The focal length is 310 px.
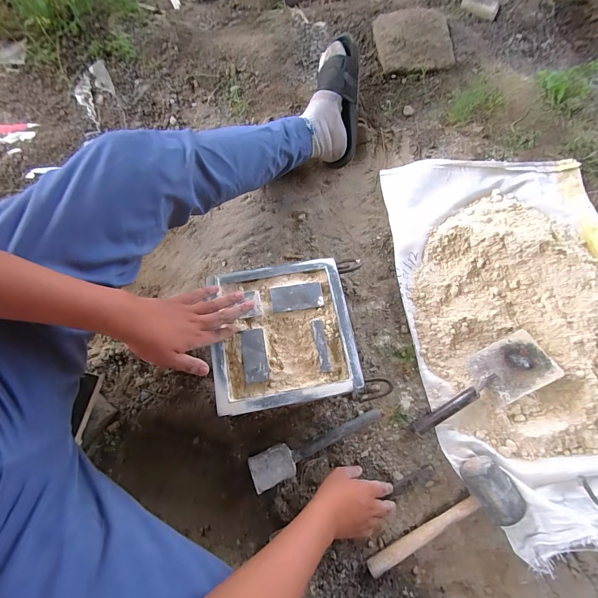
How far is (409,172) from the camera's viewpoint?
75.3cm

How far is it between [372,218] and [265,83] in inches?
19.15

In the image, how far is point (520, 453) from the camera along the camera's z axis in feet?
1.990

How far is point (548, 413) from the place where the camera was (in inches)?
24.66

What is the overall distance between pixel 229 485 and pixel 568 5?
5.498 feet

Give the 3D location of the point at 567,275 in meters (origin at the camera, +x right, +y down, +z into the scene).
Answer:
(0.567, -0.049, 0.656)

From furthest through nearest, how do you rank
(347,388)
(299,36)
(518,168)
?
1. (299,36)
2. (518,168)
3. (347,388)

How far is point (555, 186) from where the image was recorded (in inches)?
30.94

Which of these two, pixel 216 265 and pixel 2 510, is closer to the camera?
pixel 2 510

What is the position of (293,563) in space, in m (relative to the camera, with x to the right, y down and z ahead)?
(-0.007, 0.316, 0.370)

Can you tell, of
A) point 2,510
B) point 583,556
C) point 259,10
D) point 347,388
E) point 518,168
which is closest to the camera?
point 2,510

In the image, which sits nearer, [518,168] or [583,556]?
[583,556]

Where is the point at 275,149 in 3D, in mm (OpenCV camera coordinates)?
(-50, -311, 643)

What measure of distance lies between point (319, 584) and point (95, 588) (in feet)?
1.268

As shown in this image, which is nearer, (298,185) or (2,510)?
(2,510)

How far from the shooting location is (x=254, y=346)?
522 mm

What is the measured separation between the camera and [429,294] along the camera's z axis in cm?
68.6

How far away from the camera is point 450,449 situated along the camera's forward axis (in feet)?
2.006

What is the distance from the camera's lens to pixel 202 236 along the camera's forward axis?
73.4 cm

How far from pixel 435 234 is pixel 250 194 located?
44.9cm

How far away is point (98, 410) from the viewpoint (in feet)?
1.766

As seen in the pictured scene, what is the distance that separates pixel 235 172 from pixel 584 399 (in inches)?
31.60

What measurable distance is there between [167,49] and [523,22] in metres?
1.059
